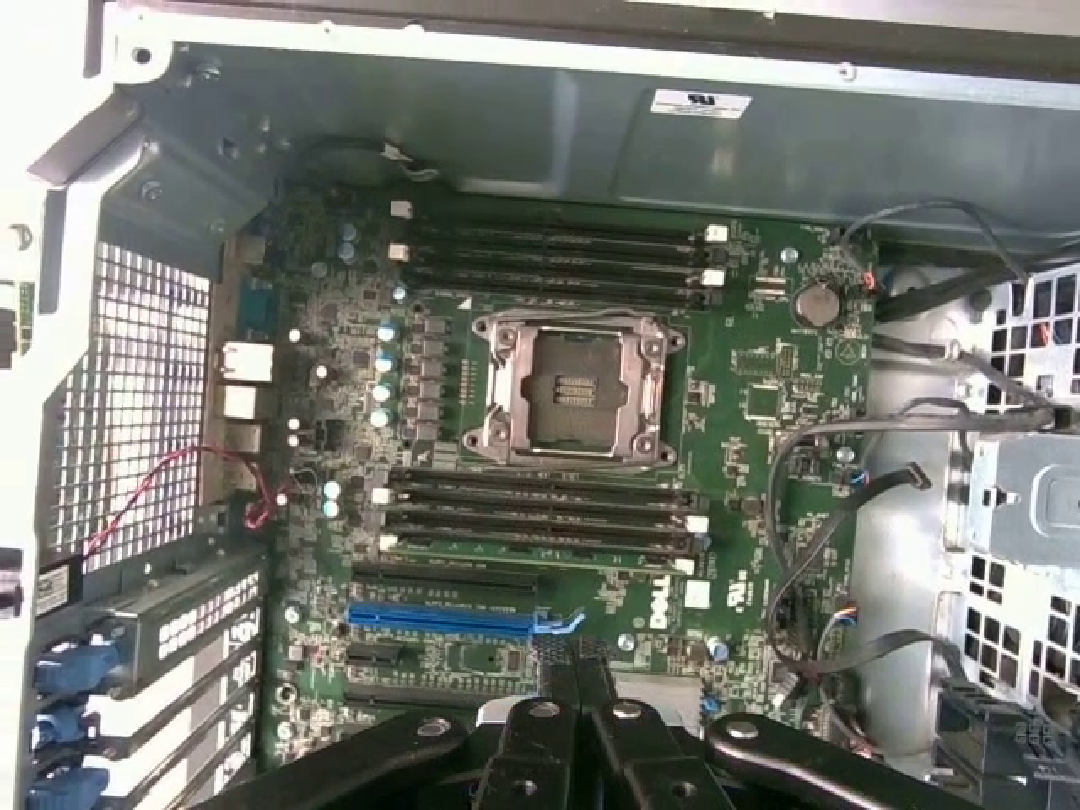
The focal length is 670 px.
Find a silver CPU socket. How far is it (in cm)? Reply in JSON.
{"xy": [576, 390], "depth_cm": 32.9}
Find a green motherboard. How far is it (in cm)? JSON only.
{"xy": [770, 397], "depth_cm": 33.0}
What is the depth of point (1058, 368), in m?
0.29
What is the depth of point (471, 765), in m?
0.10
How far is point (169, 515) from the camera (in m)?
0.28
